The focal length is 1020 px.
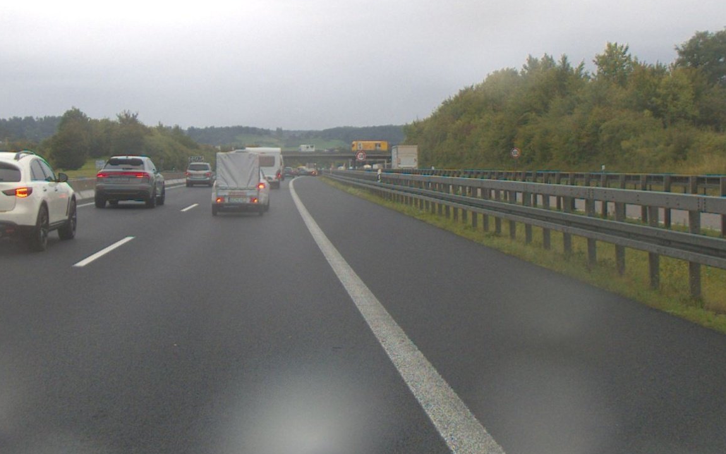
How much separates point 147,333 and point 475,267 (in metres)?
7.50

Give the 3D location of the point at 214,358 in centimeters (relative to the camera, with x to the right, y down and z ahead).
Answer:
(-117, 99, 803)

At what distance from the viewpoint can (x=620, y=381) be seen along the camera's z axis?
24.8ft

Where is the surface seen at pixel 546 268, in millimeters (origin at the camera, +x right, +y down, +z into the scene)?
(2742, 589, 15637)

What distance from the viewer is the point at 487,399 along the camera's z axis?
6865mm

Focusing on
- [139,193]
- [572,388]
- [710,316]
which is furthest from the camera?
[139,193]

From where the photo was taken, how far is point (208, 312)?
1038 centimetres

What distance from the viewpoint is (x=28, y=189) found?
16255 millimetres

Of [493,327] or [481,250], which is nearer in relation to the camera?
[493,327]

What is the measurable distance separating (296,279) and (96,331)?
4.41 meters

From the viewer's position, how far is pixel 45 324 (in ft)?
31.1

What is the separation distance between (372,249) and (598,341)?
372 inches

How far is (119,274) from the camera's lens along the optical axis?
14.0 metres

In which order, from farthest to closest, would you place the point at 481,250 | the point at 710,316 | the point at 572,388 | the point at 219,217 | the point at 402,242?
the point at 219,217 > the point at 402,242 > the point at 481,250 > the point at 710,316 > the point at 572,388

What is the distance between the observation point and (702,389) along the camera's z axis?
7.46 metres

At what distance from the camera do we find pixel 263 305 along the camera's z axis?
11.2 m

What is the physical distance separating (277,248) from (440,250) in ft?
9.65

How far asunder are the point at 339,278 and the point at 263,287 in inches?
55.1

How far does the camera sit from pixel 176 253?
17376mm

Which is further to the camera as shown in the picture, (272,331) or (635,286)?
(635,286)

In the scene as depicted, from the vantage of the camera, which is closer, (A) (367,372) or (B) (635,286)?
(A) (367,372)

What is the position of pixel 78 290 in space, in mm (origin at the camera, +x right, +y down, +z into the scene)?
(-3425, 733, 12171)

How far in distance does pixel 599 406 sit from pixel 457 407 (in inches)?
36.4
